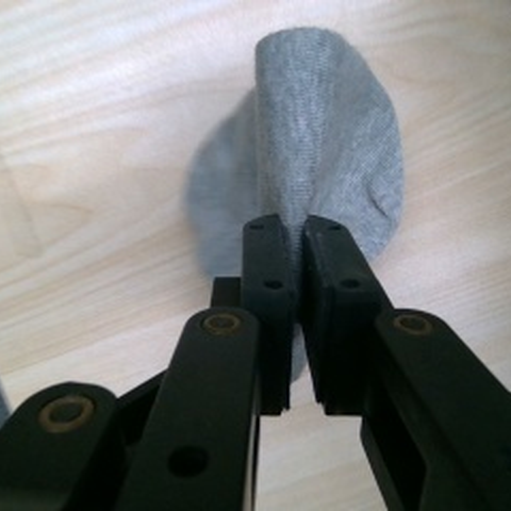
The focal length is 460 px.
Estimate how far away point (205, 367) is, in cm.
6.7
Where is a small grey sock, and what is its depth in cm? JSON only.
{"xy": [320, 150], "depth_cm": 12.4}
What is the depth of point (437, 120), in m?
0.177
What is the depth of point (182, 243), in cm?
18.0
